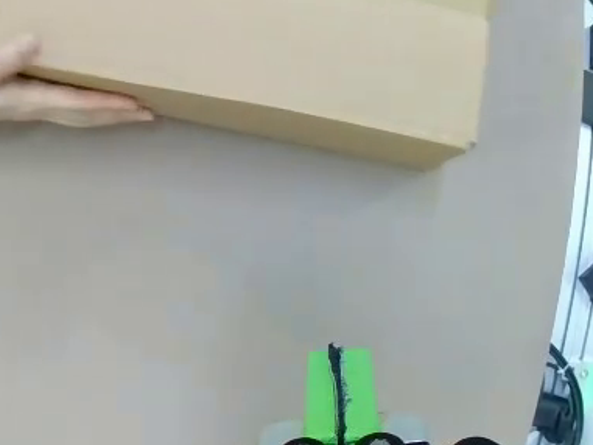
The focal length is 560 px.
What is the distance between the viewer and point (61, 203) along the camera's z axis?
1.501 ft

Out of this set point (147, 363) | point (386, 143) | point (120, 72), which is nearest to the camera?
point (120, 72)

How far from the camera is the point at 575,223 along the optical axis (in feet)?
2.021

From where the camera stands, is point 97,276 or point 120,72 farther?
point 97,276

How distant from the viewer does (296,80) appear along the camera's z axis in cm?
35.9

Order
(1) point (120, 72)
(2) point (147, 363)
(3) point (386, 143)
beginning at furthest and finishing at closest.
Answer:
(2) point (147, 363)
(3) point (386, 143)
(1) point (120, 72)

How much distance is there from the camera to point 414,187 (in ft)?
1.515

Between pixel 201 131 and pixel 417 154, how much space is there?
17.8 centimetres

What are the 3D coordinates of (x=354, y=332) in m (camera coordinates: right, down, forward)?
(0.047, 0.090, 0.456)

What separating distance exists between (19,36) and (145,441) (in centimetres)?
34.1

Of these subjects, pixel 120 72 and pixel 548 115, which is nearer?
pixel 120 72

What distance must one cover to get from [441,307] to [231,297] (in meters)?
0.175

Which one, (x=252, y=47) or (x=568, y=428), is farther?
(x=568, y=428)

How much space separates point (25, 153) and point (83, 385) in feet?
0.690

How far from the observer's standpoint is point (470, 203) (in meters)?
0.462

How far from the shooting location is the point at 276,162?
1.513ft

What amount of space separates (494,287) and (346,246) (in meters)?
0.133

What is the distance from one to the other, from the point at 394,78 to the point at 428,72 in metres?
0.024

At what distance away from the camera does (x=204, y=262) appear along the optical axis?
45.7 cm

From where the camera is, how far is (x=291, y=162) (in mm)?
461

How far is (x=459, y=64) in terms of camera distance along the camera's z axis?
36.3 cm

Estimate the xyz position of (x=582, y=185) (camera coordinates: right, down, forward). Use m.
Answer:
(0.344, -0.044, 0.618)

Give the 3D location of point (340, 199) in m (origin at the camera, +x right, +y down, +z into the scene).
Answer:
(0.036, -0.018, 0.460)
